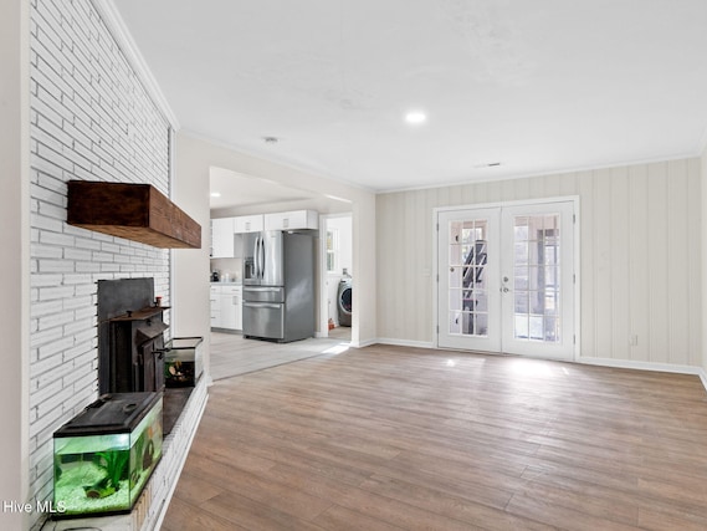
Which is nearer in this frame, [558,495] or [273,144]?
[558,495]

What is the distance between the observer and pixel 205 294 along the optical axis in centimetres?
415

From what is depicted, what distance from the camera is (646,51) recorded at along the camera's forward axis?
2585 mm

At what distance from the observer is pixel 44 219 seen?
1.62m

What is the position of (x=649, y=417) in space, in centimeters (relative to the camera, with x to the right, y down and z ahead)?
(226, 116, 341)

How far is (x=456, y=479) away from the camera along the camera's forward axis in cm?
240

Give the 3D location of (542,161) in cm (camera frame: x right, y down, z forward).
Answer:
(218, -120, 513)

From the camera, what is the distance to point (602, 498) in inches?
86.9

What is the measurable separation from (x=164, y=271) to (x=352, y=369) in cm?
241

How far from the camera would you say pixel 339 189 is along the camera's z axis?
20.4ft

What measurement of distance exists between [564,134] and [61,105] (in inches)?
157

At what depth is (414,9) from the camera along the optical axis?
218 centimetres

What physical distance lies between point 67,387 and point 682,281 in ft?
18.8

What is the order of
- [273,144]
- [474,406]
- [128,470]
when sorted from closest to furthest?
[128,470] → [474,406] → [273,144]

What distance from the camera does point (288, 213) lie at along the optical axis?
7.64 meters

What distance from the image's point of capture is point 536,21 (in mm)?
2282

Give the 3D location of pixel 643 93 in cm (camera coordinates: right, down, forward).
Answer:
(209, -124, 321)

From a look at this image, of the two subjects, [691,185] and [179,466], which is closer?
[179,466]

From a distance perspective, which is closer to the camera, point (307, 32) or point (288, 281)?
point (307, 32)

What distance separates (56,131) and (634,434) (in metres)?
3.76

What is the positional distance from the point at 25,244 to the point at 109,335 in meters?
0.90

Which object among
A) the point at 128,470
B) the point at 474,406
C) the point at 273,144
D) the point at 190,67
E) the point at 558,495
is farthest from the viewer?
the point at 273,144

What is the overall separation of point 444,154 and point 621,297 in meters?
2.72
